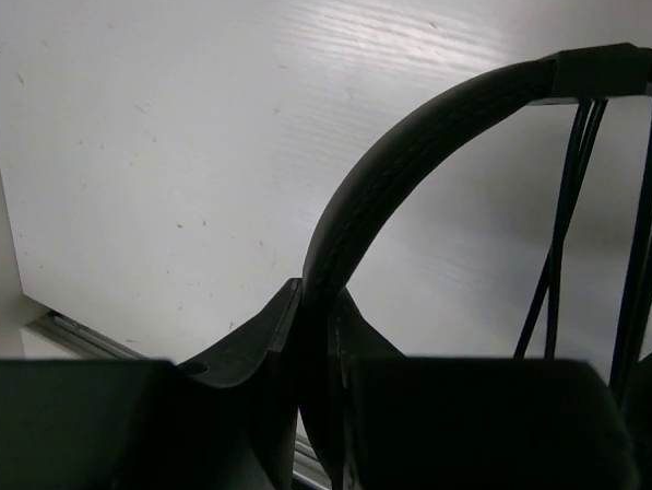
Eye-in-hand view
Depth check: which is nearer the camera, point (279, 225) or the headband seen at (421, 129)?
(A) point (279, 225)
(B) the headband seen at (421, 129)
B
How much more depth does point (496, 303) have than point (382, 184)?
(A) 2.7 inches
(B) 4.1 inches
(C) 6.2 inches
C
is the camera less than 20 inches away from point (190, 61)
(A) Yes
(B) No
A
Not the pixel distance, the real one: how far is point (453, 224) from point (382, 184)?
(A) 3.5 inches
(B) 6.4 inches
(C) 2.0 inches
B
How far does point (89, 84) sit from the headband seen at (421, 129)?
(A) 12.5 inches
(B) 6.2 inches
A
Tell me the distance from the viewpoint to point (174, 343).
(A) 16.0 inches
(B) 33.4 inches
A
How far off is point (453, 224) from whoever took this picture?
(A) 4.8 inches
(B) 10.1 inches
B
